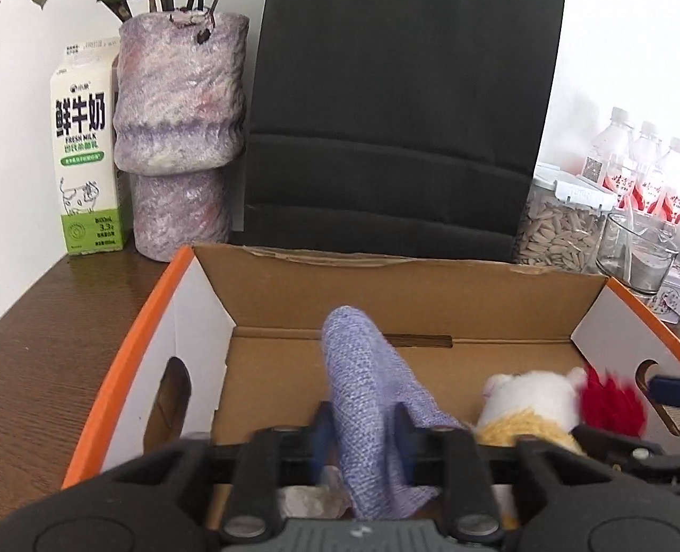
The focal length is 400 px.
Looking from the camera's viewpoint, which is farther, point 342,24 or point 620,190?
point 620,190

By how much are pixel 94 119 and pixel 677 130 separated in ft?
2.442

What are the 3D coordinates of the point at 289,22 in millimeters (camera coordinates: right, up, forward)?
(-45, 215, 283)

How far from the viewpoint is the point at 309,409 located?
0.750ft

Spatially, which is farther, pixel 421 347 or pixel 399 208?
pixel 399 208

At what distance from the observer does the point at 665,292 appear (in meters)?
0.360

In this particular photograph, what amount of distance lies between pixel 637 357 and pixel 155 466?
1.018 ft

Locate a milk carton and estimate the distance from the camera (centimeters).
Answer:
[85,149], 33.3 centimeters

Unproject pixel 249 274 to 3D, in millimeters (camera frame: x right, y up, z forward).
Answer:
(-60, 1, 261)

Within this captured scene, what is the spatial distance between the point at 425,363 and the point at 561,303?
12.9 cm

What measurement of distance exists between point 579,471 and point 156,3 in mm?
412

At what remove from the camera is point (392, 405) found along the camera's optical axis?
5.59 inches

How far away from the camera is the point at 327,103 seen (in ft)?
1.035

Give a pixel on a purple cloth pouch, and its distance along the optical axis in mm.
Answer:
[377, 398], 135 mm

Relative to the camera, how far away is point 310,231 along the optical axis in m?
0.365

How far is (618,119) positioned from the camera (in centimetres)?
36.6

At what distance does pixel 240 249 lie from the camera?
0.252 m

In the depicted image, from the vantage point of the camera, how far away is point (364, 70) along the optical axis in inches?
11.94

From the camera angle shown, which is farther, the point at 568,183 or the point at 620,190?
the point at 620,190

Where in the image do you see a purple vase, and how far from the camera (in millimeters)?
(181, 133), 311 millimeters

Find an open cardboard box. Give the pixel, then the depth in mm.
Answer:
(282, 281), 265 mm
